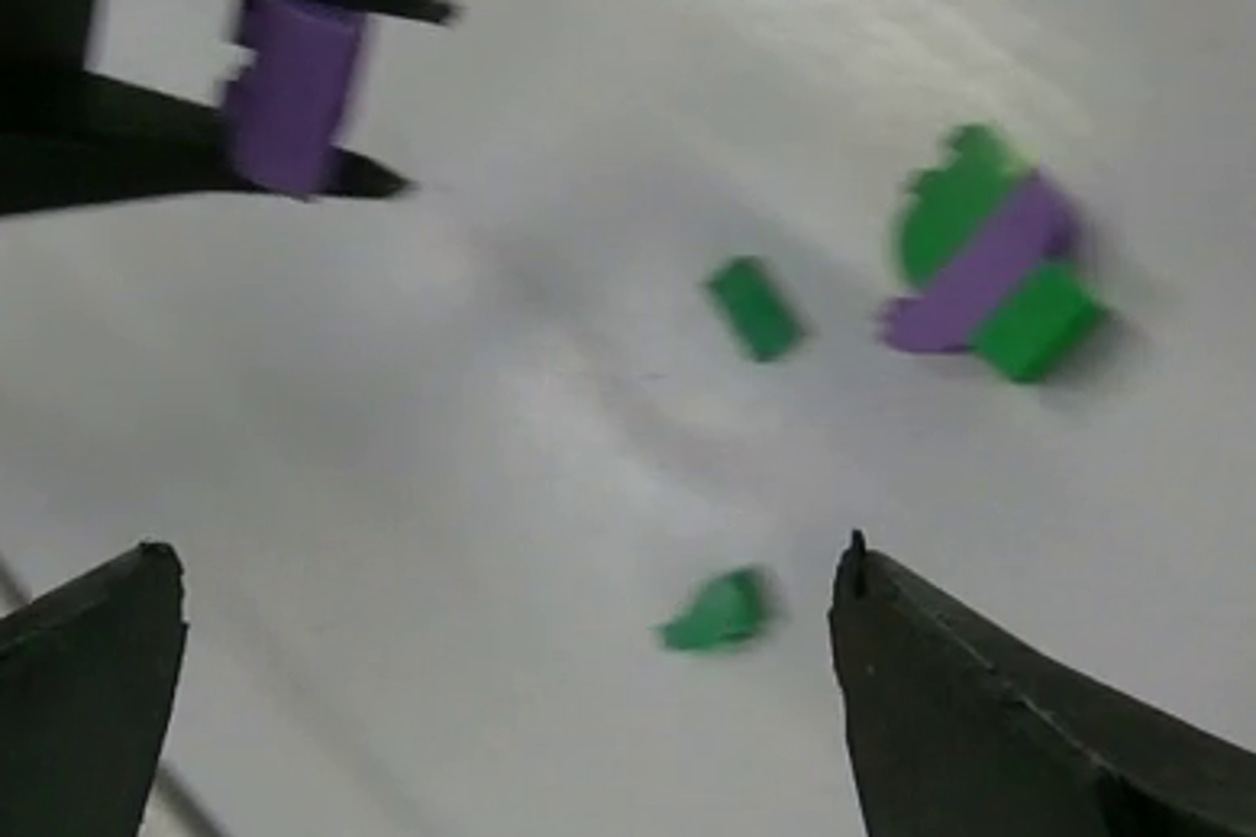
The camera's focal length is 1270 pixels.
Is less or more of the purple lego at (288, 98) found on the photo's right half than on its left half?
less
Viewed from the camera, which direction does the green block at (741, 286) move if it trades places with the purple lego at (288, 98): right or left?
left
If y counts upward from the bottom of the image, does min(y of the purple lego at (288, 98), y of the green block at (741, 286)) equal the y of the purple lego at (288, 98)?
no
